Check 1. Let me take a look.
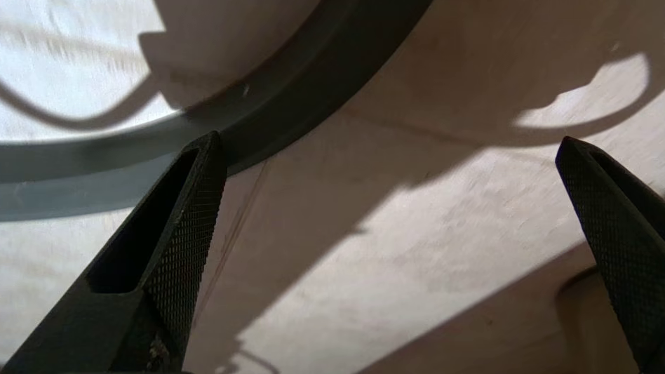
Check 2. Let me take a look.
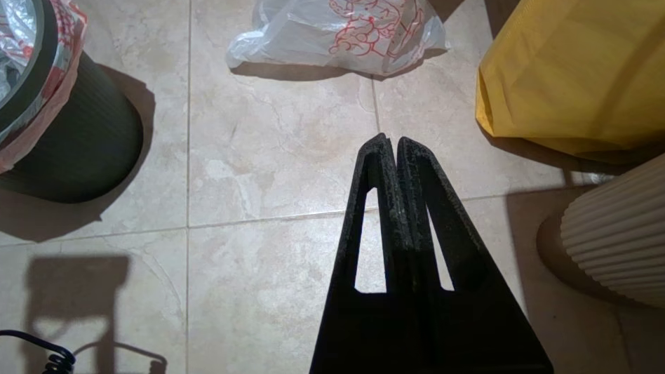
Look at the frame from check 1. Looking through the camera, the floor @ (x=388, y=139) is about 0.16 m away.
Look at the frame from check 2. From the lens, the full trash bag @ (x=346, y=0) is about 0.58 m away.
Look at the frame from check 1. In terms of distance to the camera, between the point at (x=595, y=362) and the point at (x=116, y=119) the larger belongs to the point at (x=595, y=362).
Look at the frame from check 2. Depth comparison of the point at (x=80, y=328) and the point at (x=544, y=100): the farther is the point at (x=80, y=328).
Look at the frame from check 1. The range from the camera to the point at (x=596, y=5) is 0.12 m.
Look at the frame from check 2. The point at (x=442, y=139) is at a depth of 0.69 m.
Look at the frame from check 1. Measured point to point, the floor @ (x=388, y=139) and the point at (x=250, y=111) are 0.05 m apart.
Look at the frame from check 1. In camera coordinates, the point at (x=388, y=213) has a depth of 0.20 m.
